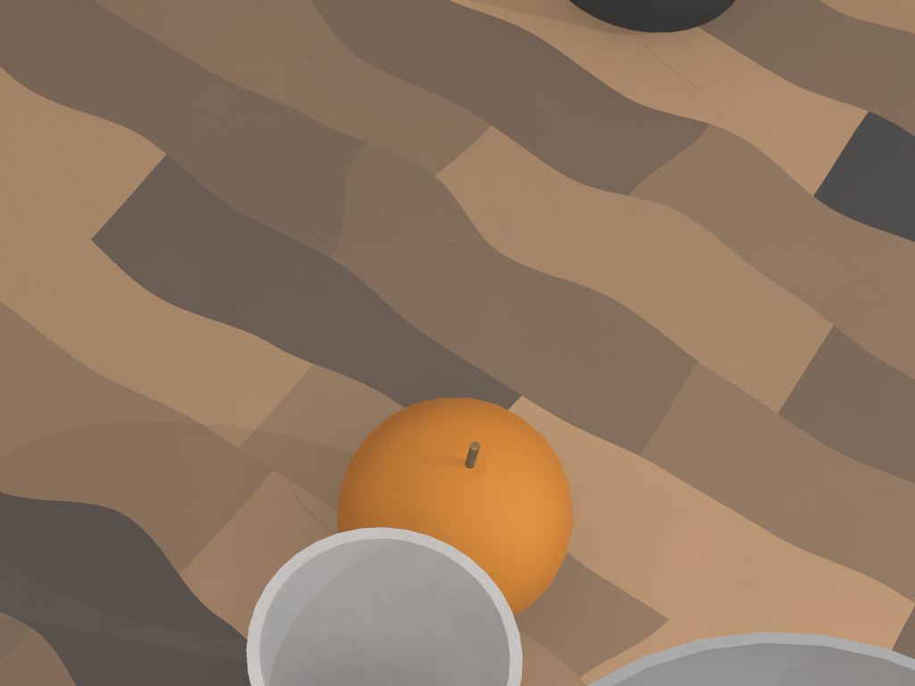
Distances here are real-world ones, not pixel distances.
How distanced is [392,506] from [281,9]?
21.4cm

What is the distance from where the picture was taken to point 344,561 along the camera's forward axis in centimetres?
51.3

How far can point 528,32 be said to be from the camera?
0.696m

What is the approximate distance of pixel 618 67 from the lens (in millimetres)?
693

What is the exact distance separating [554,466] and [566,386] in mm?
74

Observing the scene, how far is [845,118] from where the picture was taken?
69.5 centimetres

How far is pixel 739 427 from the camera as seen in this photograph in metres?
0.628

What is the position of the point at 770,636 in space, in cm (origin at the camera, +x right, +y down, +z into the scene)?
(7.9, 7.4, 52.5)

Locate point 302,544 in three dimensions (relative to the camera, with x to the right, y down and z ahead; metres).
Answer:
(-0.044, 0.057, 0.589)

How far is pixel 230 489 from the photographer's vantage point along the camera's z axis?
1.953 ft

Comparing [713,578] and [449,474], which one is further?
[713,578]

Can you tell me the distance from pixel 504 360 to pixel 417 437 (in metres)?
0.087

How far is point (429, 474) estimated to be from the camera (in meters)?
0.541

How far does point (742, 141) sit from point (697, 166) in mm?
20

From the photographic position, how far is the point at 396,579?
522 mm

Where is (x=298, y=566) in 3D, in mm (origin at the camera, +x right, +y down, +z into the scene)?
(-38, 54, 501)

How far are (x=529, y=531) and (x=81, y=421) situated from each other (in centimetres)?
14.1

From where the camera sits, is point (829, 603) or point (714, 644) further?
point (829, 603)

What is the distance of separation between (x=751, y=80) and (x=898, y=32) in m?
0.060

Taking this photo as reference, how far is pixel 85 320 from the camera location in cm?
61.7

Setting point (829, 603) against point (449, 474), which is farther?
point (829, 603)
